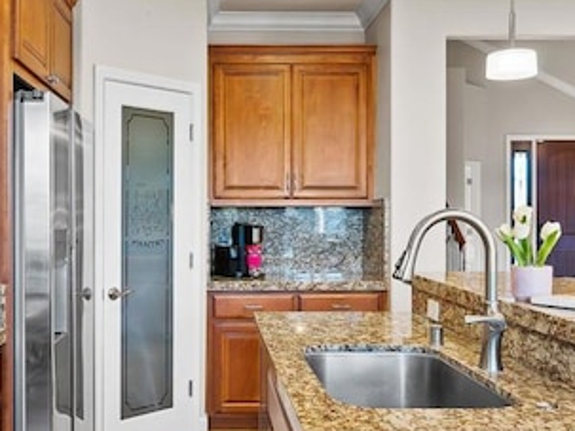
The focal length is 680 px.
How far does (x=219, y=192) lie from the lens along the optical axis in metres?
4.37

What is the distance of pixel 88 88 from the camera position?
134 inches

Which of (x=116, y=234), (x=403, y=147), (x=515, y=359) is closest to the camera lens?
(x=515, y=359)

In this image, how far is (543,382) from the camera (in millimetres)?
1679

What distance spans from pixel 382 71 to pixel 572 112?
15.8ft

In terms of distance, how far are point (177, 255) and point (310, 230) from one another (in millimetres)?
1267

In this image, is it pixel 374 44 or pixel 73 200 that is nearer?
pixel 73 200

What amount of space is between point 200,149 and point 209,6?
0.96m

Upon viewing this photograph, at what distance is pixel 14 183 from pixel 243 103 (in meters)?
2.30

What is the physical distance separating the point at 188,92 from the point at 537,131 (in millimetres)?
5558

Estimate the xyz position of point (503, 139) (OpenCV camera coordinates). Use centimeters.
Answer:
(248, -88, 825)

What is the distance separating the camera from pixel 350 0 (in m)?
4.49

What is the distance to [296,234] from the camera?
4791 mm

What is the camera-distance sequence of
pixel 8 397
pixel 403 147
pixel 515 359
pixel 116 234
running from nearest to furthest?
pixel 515 359
pixel 8 397
pixel 116 234
pixel 403 147

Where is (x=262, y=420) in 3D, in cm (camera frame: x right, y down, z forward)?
(-9, 72, 238)

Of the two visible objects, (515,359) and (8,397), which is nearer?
(515,359)

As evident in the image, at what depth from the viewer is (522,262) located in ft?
6.71

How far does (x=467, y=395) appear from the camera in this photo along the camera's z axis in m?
1.78

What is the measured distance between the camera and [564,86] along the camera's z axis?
8287 mm

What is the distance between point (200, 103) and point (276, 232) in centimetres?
120

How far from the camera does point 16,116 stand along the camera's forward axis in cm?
229

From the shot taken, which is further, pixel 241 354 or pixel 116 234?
pixel 241 354

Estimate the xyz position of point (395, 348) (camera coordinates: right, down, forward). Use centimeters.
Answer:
(31, 39, 205)
